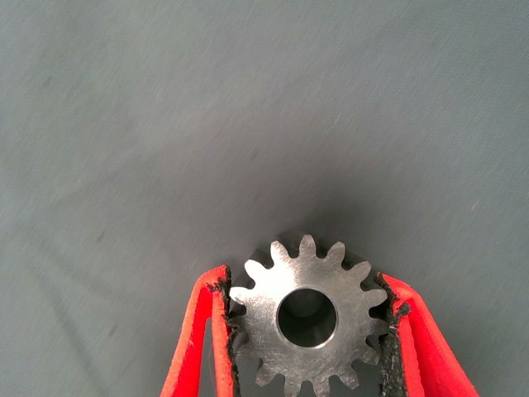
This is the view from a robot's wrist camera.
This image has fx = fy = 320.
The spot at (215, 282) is 0.021 m above the table.
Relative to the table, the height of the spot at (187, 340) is 0.038 m.
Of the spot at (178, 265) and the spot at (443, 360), the spot at (443, 360) is higher.
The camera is 0.107 m above the table.
